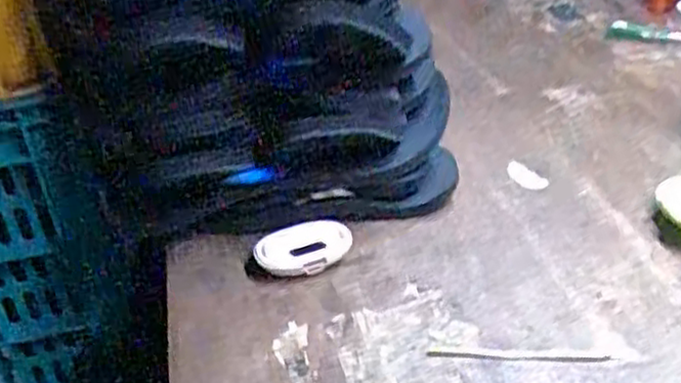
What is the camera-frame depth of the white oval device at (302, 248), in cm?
50.5
